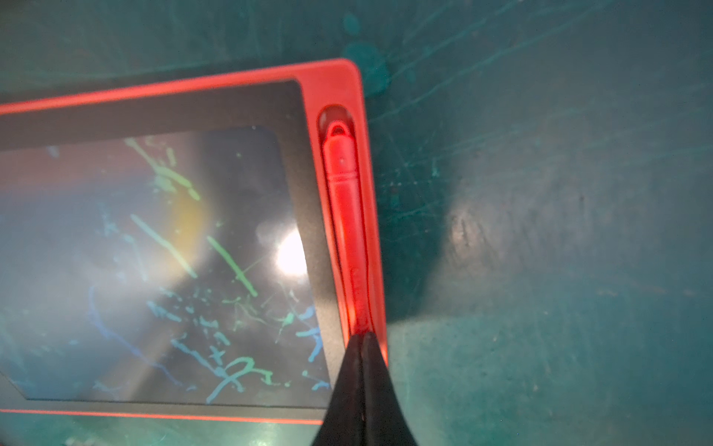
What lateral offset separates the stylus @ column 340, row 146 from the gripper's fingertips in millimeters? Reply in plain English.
It comes to 5 mm left.
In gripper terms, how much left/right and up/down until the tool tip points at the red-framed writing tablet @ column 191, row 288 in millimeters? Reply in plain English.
Just 64 mm left and 20 mm up.
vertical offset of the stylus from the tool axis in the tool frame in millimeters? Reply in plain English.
72 mm up.
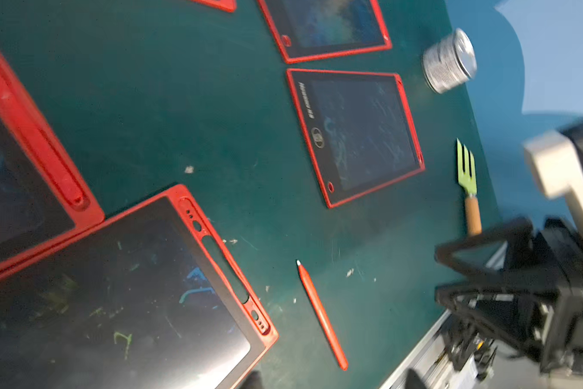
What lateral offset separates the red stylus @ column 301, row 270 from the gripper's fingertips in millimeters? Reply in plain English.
It comes to 29 mm left.
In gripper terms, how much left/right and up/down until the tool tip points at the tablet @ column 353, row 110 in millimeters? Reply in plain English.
Just 26 mm right and 29 mm up.
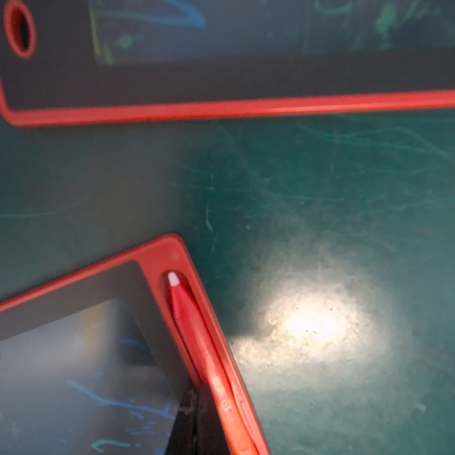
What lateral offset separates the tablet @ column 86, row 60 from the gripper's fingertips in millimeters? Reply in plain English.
It comes to 29 mm left.
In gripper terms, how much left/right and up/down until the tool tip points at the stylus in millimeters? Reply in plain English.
Just 3 mm left and 29 mm up.
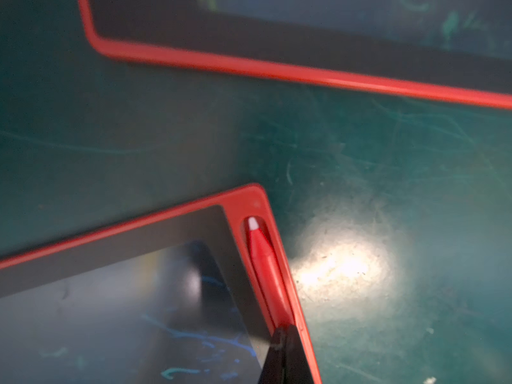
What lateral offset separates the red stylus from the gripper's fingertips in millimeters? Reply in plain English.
It comes to 8 mm left.
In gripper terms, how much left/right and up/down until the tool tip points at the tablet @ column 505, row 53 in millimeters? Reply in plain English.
Just 69 mm right and 98 mm up.
